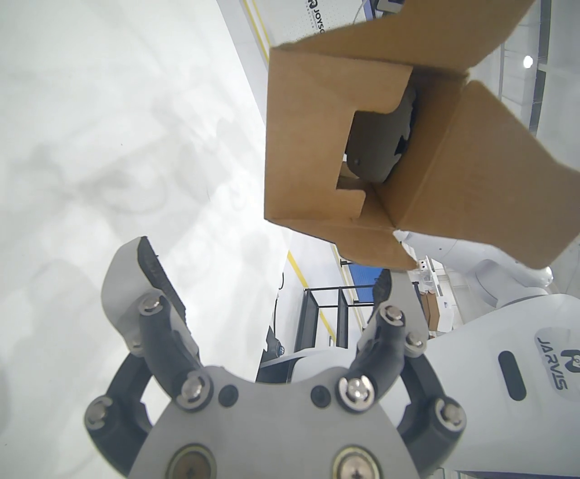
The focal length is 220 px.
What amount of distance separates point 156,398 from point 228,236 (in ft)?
0.795

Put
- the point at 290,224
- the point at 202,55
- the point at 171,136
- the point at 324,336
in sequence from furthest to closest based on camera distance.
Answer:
the point at 324,336 > the point at 202,55 > the point at 171,136 > the point at 290,224

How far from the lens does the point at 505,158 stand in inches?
2.92

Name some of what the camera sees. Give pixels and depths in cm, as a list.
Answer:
- carton (308, 135): 10.0 cm

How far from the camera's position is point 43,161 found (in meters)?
0.158

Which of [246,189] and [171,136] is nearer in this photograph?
[171,136]

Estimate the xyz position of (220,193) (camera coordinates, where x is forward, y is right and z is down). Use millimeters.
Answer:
(373, -98, -86)

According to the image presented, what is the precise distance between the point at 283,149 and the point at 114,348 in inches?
8.88

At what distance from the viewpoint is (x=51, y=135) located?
0.164 metres

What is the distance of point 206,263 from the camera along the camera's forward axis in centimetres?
32.2

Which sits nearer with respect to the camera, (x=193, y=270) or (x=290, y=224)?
(x=290, y=224)

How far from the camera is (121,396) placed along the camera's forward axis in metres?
0.069

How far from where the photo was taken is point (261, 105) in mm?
2093

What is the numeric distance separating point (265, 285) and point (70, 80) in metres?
0.427

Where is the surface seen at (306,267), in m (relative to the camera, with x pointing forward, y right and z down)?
(2.511, 0.335, 0.281)

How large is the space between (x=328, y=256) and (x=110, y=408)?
135.33 inches

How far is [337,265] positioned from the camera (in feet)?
12.570

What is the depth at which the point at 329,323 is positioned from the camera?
2864 mm
